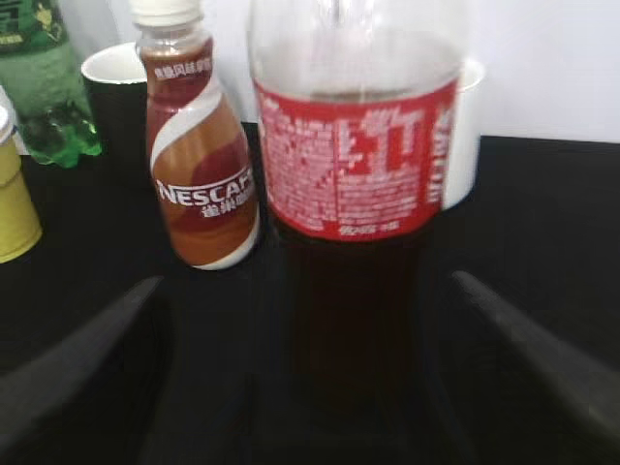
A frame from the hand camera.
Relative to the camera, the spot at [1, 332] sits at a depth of 209 mm.
